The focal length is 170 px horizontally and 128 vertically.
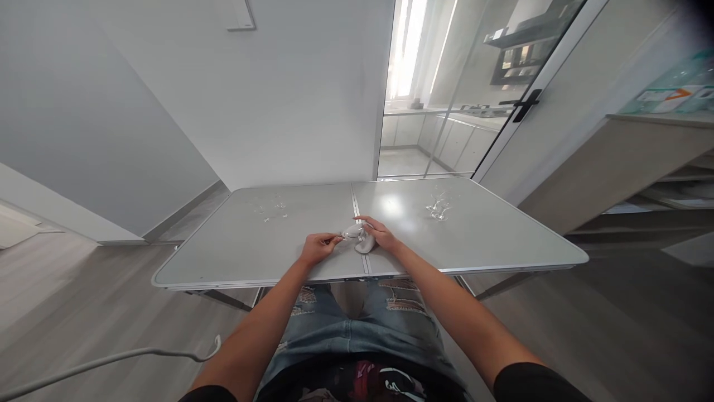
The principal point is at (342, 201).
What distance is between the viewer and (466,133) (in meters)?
1.848

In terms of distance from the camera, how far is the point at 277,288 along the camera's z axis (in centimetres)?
38.9

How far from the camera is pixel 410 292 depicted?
0.488 meters

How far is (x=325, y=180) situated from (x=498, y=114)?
2276 mm

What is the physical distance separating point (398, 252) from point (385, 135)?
294.3 centimetres

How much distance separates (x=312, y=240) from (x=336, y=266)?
0.125 m

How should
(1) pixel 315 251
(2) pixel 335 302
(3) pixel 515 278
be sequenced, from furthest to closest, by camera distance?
1. (3) pixel 515 278
2. (2) pixel 335 302
3. (1) pixel 315 251

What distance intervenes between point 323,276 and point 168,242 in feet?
5.932

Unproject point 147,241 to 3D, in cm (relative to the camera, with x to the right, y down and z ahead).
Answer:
(-180.2, 49.4, 159.8)

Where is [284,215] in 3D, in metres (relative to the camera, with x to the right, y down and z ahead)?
(-0.231, 0.072, 0.682)

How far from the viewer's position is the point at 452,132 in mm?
2015

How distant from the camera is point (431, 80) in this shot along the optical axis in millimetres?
2336

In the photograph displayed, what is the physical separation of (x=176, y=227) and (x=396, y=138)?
3.332 metres

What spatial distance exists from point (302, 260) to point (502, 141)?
1332mm

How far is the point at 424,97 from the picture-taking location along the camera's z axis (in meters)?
2.431

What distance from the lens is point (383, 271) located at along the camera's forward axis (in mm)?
465

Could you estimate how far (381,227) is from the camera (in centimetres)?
48.7

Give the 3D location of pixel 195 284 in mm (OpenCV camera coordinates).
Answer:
(-423, 313, 495)

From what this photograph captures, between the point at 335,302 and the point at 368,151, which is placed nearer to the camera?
the point at 335,302

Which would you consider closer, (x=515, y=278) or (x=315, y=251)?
(x=315, y=251)

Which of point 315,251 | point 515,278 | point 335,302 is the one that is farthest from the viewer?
point 515,278

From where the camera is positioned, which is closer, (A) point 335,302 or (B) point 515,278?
(A) point 335,302

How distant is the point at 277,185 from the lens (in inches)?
29.50
